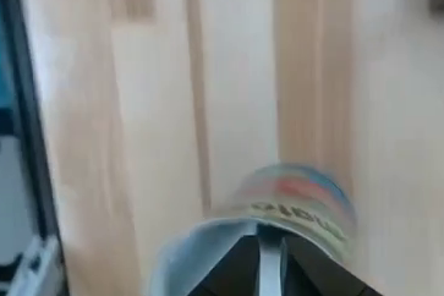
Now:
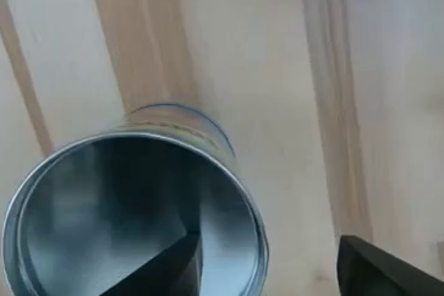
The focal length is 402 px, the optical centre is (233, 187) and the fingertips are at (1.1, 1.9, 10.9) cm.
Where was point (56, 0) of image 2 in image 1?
[242, 49]
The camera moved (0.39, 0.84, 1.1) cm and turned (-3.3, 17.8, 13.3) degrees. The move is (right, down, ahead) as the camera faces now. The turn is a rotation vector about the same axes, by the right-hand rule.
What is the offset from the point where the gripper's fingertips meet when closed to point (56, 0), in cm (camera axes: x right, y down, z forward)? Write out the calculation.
In image 1: (242, 49)
Lens distortion: small
With the camera's turn undone = (242, 49) rotated by (3.3, -17.8, -13.3) degrees = (75, 31)
Parallax in y = 31 - 0 = 31 px
Pixels from centre = 31 - 187 = -156 px
Depth = (focal length · move down - pixels from centre · move ahead) / parallax = (402 · 0.84 - (-156) · 1.1) / 31 = (337.68 - (-171.6)) / 31 = 509.28 / 31 = 16.4 cm
Right of the camera = (x - centre x) · depth / focal length = (56 - 233) · 16.4 / 402 = -7.2 cm
Down from the camera = (y - centre y) · depth / focal length = (0 - 187) · 16.4 / 402 = -7.6 cm
From the fingertips = (right, down, depth) - fingertips = (-7.2, -7.6, 16.4) - (1.1, 1.9, 10.9) = (-8.3, -9.5, 5.5) cm
Is that point where the fingertips would close? no
